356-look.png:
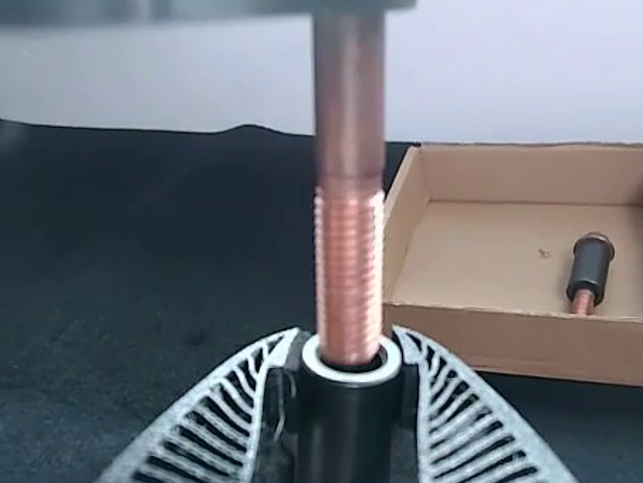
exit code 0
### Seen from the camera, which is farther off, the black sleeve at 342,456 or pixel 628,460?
pixel 628,460

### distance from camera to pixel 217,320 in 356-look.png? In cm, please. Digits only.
35.8

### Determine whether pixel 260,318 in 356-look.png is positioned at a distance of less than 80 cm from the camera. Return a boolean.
true

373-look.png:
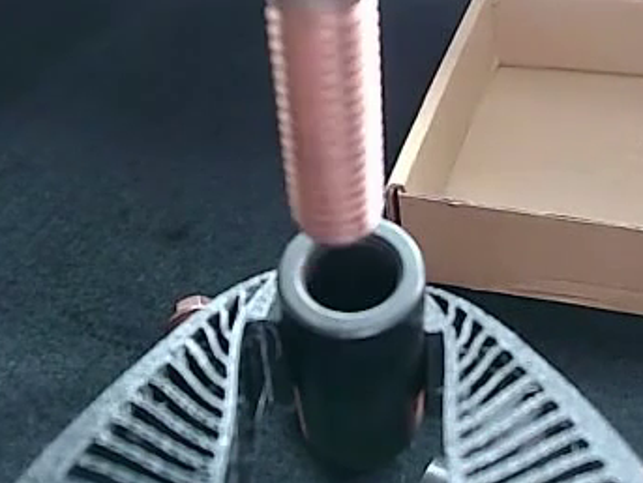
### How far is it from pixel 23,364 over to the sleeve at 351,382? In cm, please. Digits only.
21.1

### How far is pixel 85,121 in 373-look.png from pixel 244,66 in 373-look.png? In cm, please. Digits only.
8.2

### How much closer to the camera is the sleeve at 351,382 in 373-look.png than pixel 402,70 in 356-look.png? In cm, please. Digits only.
35.2

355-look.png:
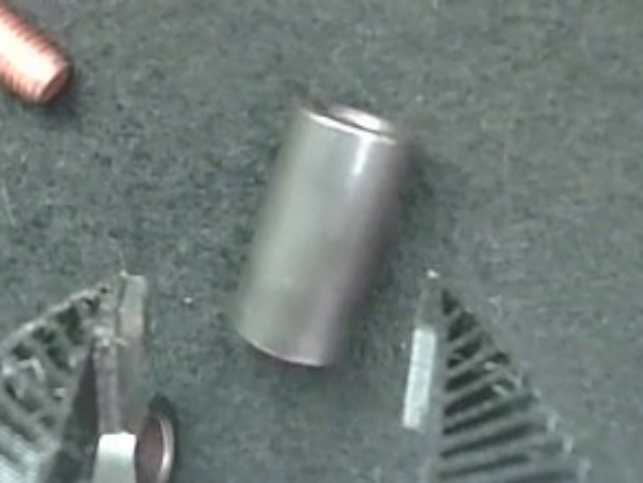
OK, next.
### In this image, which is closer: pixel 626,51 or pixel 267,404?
pixel 626,51

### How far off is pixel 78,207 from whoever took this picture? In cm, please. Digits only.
17.4

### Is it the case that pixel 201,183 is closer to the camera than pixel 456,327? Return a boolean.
false

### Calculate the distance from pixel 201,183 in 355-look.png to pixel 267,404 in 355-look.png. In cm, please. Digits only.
3.8

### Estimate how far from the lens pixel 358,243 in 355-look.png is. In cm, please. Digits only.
14.8

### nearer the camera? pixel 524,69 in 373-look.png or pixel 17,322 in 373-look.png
pixel 17,322 in 373-look.png

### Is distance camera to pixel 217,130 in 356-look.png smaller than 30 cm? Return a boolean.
false

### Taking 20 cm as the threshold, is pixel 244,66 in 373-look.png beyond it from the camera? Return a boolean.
true

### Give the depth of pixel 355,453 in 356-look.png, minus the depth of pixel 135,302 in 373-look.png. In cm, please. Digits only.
-19.5

